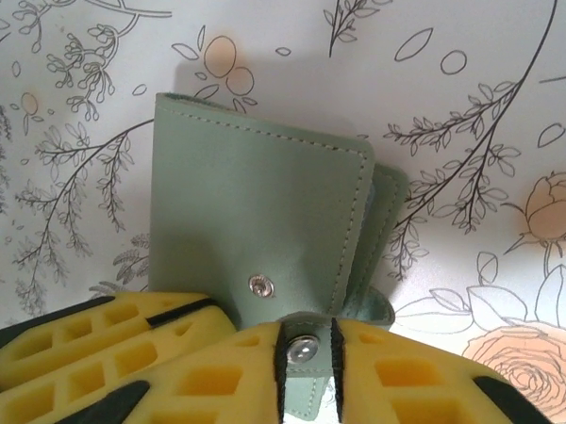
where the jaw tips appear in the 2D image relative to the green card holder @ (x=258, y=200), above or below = below
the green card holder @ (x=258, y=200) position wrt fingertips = left: 0.6 in, then up: 1.0 in, then forward: 1.0 in
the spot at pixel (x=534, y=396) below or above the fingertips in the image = below
